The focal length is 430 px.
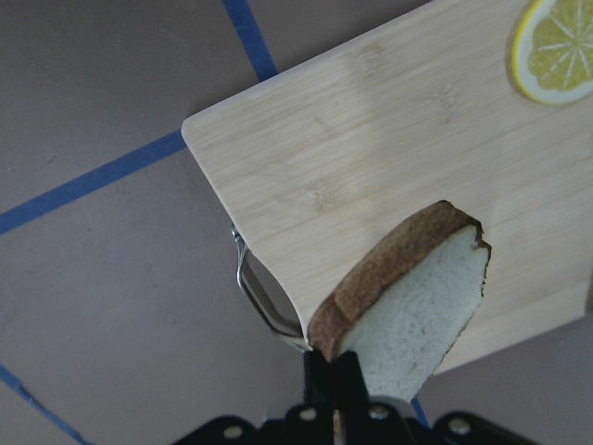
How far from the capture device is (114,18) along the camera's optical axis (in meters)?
0.19

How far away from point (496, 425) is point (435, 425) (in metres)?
0.01

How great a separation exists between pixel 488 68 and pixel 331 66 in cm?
7.7

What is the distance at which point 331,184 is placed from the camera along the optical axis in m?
0.22

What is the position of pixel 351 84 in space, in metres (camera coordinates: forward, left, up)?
(0.201, -0.025, 0.064)

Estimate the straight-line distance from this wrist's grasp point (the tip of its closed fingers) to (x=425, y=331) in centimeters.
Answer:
4.5

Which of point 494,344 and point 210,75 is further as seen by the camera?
point 494,344

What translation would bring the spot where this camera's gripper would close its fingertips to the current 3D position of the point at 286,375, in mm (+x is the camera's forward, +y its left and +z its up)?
(156, 20, -55)

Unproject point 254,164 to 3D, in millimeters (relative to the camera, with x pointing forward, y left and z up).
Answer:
(214, 22, 29)

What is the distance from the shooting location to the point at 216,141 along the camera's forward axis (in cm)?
20.6

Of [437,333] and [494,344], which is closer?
[437,333]

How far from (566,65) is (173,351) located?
28.1 cm

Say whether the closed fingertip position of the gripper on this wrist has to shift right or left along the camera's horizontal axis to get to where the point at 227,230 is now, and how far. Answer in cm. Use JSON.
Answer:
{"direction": "left", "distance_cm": 5.3}

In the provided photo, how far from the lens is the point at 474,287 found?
18.5cm

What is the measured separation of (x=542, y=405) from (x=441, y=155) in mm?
286

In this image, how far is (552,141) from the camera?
9.06 inches

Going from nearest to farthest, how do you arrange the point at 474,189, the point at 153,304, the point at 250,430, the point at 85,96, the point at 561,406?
1. the point at 250,430
2. the point at 85,96
3. the point at 474,189
4. the point at 153,304
5. the point at 561,406

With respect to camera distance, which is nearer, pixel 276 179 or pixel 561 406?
pixel 276 179

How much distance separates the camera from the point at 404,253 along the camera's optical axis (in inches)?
6.23

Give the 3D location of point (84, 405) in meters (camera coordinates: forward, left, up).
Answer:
(0.304, 0.151, -0.130)

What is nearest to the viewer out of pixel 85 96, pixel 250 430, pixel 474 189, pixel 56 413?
pixel 250 430

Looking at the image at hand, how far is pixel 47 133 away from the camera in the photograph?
209 mm

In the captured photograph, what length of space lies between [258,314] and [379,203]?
112mm

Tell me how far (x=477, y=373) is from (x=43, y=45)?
14.08 inches

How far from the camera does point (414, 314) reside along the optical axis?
0.547ft

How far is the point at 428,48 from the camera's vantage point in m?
0.20

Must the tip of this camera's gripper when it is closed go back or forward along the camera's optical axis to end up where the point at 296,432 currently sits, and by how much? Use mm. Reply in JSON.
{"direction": "back", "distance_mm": 54}
